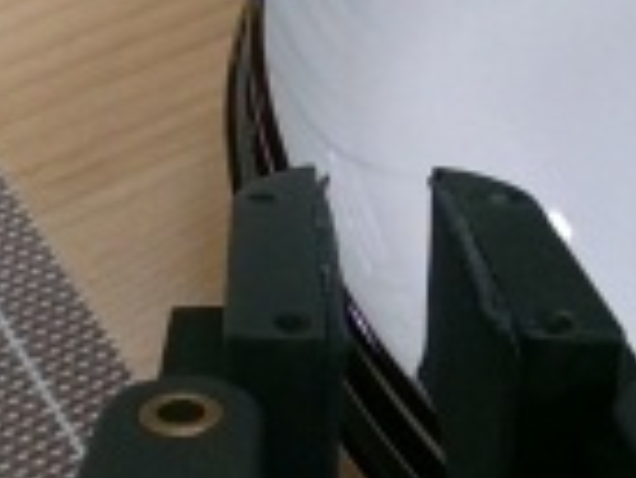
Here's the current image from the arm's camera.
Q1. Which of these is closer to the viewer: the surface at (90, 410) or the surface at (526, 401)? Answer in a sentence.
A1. I'd say the surface at (526, 401).

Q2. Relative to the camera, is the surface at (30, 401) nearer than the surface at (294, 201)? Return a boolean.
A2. false

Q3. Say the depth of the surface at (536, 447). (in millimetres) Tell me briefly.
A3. Looks like 78 mm.

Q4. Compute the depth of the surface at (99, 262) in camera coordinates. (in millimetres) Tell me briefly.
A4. 161 mm.

